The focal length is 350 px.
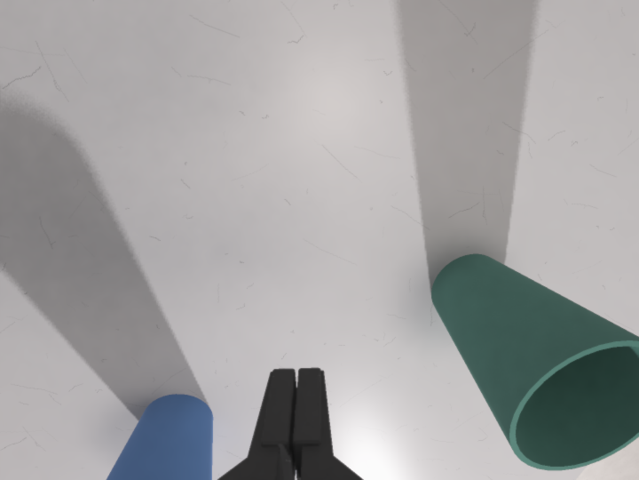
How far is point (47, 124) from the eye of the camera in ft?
0.63

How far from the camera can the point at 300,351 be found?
0.27m

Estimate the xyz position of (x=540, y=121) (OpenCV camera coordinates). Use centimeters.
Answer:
(14.3, -7.6, 22.8)

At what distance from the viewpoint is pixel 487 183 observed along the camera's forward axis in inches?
9.43

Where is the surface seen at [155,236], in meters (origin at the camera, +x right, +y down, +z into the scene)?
(-0.104, -0.003, 0.223)

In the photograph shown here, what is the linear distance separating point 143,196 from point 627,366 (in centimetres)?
28.5

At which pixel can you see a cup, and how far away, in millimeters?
(528,348), 166 millimeters

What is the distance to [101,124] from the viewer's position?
0.20m

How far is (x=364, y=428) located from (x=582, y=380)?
0.593ft

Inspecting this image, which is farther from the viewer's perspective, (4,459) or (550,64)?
(4,459)

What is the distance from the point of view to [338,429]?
0.31m

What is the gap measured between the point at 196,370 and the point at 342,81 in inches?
8.93

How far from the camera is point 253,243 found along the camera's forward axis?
0.23 metres

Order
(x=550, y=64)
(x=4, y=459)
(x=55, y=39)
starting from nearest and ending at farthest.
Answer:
(x=55, y=39) → (x=550, y=64) → (x=4, y=459)

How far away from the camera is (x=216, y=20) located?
7.22 inches

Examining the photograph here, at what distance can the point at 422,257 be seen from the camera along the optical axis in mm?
255

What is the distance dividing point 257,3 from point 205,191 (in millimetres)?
106

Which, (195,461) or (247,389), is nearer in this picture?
(195,461)
